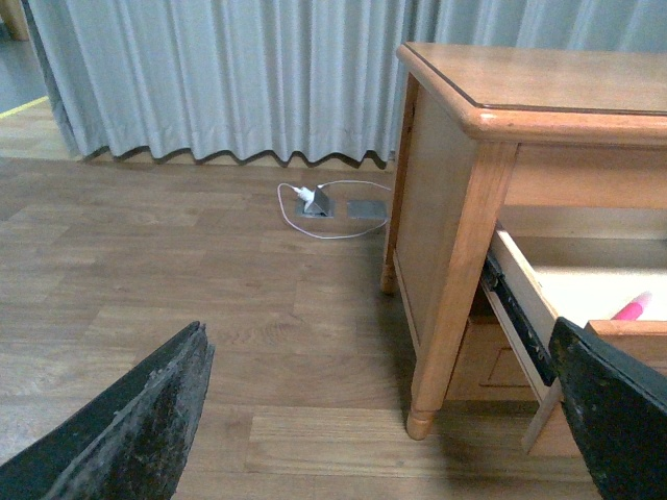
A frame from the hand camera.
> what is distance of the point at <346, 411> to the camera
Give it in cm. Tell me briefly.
69.8 cm.
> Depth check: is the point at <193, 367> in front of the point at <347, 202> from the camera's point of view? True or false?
true
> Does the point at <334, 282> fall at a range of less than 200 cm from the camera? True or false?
true
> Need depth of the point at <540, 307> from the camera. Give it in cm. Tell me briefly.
34.5 cm from the camera.
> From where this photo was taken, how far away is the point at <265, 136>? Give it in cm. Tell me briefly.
Approximately 155.2 cm.
